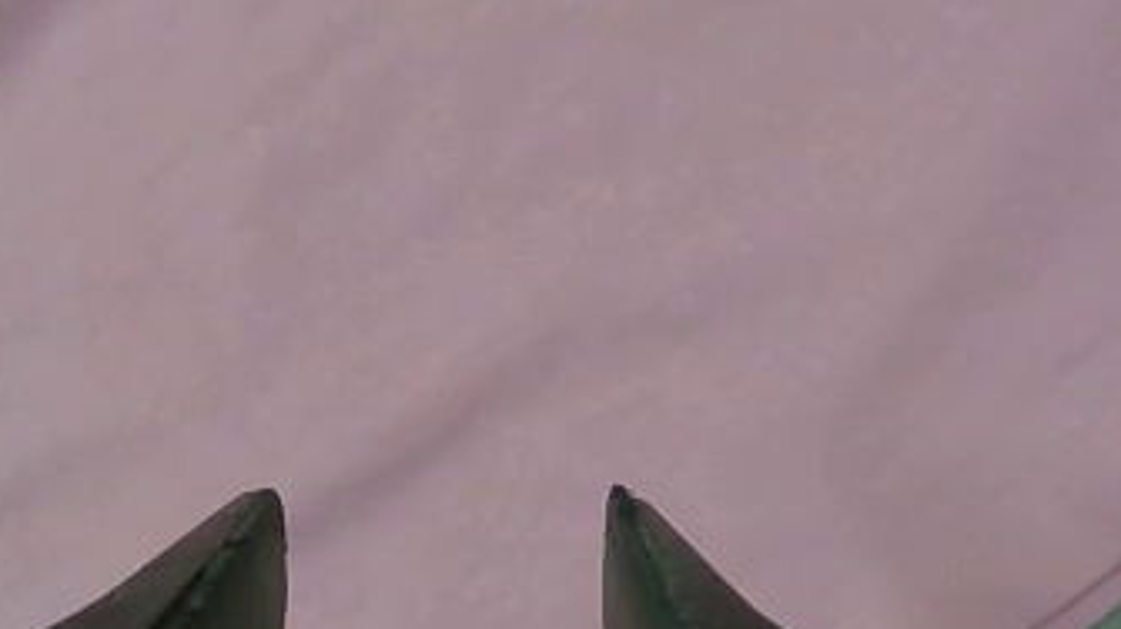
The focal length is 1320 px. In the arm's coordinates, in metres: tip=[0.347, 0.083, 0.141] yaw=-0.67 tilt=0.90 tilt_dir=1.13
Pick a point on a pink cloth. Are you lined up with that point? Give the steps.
Pink cloth: pixel (871, 68)
Spot straight below the gripper: (635, 450)
Gap right in the picture: about 0.047 m
Gap up in the picture: about 0.076 m
Picture right, in the arm's axes = (cos(yaw), sin(yaw)) = (cos(-0.67), sin(-0.67)) = (0.784, -0.621)
Picture up, in the arm's axes = (-sin(yaw), cos(yaw)) = (0.621, 0.784)
Move = gap right * picture right + gap up * picture up = 0.047 * (0.784, -0.621) + 0.076 * (0.621, 0.784) = (0.084, 0.030) m
Target = tip + move = (0.347, 0.083) + (0.084, 0.030) = (0.431, 0.113) m
Length of the move = sqrt(0.084^2 + 0.030^2) = 0.089 m
Lined up (within 0.02 m)? 0.089 >= 0.02, so no
